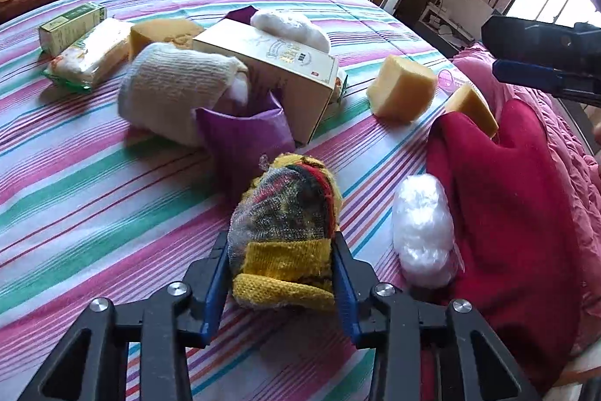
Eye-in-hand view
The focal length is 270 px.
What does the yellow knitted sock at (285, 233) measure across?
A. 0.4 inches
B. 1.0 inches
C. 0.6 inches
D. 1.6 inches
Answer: D.
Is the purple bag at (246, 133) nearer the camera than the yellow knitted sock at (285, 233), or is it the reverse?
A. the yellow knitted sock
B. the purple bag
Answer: A.
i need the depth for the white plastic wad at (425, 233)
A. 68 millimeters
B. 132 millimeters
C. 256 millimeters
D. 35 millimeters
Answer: B.
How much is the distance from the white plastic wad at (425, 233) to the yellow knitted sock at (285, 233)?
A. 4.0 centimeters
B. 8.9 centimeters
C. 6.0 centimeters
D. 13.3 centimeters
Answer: B.
